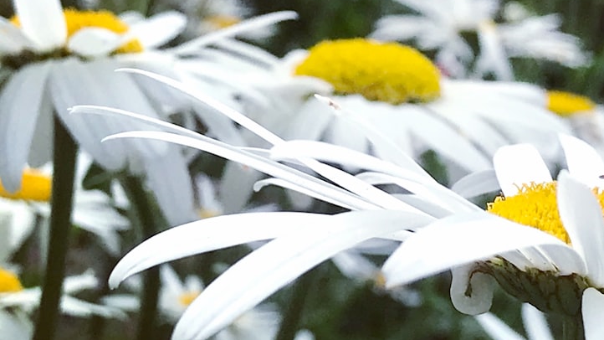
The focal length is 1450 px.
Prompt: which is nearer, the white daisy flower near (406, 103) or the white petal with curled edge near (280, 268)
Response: the white petal with curled edge

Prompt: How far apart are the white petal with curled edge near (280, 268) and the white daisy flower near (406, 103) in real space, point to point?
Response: 8.9 cm

